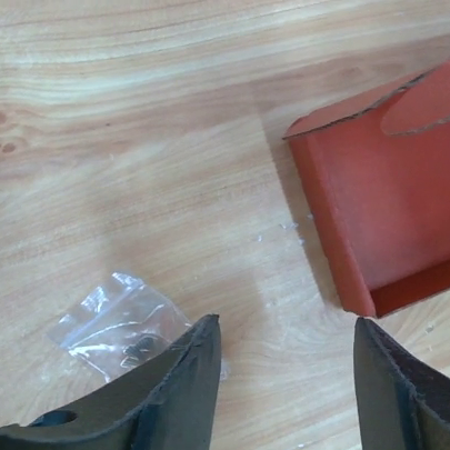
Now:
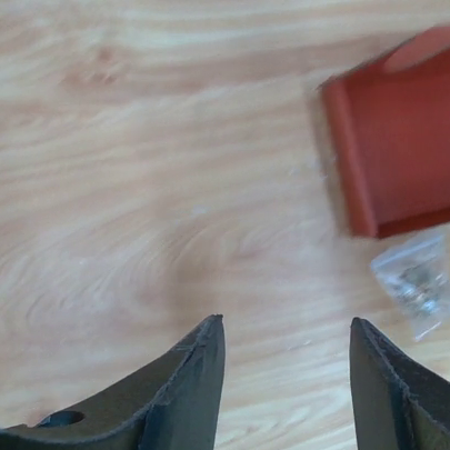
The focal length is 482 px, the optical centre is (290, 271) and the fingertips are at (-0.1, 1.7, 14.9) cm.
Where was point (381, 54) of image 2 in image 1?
[365, 98]
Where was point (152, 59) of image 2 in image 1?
[64, 114]
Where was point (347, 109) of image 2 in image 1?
[323, 163]
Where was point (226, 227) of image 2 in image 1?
[184, 319]
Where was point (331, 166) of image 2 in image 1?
[309, 225]
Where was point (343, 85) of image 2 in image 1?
[317, 136]
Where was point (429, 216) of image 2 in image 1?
[435, 272]
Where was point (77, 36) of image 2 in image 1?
out of view
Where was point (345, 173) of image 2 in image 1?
[327, 236]
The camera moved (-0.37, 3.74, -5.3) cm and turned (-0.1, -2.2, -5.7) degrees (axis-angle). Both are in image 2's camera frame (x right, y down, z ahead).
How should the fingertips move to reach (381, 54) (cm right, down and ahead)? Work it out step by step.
Match in image 1: (365, 98)
Lens distortion: small
With the camera's turn undone = (365, 98) rotated by (0.1, 2.2, 5.7) degrees = (401, 105)
Disparity in y = 105 - 54 = 51 px
Pixels from centre = 105 - 271 = -166 px
Depth = (focal length * move down - pixels from centre * move ahead) / disparity = (482 * 3.74 - (-166) * (-5.3)) / 51 = (1802.68 - 879.8) / 51 = 922.88 / 51 = 18.1 cm
Right of the camera = (x - centre x) * depth / focal length = (381 - 290) * 18.1 / 482 = 3.4 cm
Down from the camera = (y - centre y) * depth / focal length = (54 - 271) * 18.1 / 482 = -8.1 cm
From the fingertips = (right, down, depth) - fingertips = (3.4, -8.1, 18.1) - (-0.1, 1.7, 14.9) = (3.5, -9.8, 3.2) cm
Between the fingers? no
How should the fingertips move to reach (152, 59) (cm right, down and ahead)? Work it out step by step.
Match in image 1: (64, 114)
Lens distortion: small
With the camera's turn undone = (64, 114) rotated by (0.1, 2.2, 5.7) degrees = (102, 95)
Disparity in x = 102 - 152 = -50 px
Pixels from centre = 102 - 290 = -188 px
Depth = (focal length * move right - pixels from centre * move ahead) / disparity = (482 * (-0.37) - (-188) * (-5.3)) / (-50) = (-178.34 - 996.4) / (-50) = -1174.74 / (-50) = 23.5 cm
Right of the camera = (x - centre x) * depth / focal length = (152 - 290) * 23.5 / 482 = -6.7 cm
Down from the camera = (y - centre y) * depth / focal length = (59 - 271) * 23.5 / 482 = -10.3 cm
From the fingertips = (right, down, depth) - fingertips = (-6.7, -10.3, 23.5) - (-0.1, 1.7, 14.9) = (-6.6, -12.0, 8.6) cm
Between the fingers? no
